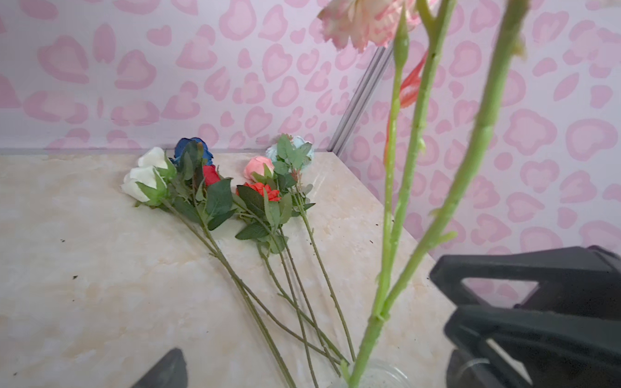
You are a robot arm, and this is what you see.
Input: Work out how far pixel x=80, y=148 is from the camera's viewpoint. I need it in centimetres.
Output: Approx. 51.7 centimetres.
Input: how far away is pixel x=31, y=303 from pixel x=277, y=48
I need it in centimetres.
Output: Approx. 53.2 centimetres.
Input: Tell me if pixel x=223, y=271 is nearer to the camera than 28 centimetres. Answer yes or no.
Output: No.
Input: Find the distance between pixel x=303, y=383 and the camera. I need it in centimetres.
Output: Approx. 37.6 centimetres.
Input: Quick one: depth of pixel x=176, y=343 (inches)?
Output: Approx. 13.7 inches.
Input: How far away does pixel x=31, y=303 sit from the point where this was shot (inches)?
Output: Approx. 12.5 inches.
